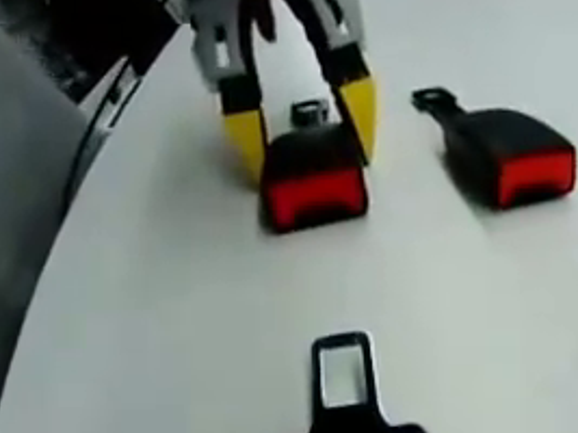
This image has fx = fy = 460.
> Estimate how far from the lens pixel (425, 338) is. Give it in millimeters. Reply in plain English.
The distance between the lens and pixel (425, 338) is 159 millimeters.
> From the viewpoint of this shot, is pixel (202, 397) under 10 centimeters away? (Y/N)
N
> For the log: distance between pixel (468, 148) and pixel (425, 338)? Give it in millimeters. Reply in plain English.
The distance separating pixel (468, 148) and pixel (425, 338) is roughly 106 millimeters.
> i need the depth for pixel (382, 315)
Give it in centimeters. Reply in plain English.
From where the picture was taken, pixel (382, 315) is about 17.3 centimeters away.
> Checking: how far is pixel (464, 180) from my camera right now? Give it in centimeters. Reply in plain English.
The distance between the lens and pixel (464, 180) is 23.3 centimeters.
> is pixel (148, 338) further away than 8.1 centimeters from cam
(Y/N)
Y
